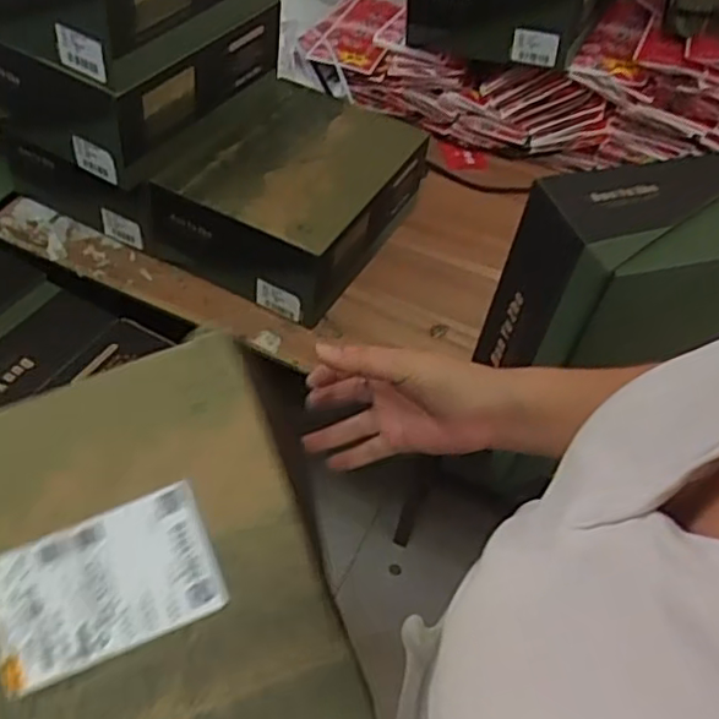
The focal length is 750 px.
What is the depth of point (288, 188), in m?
0.97
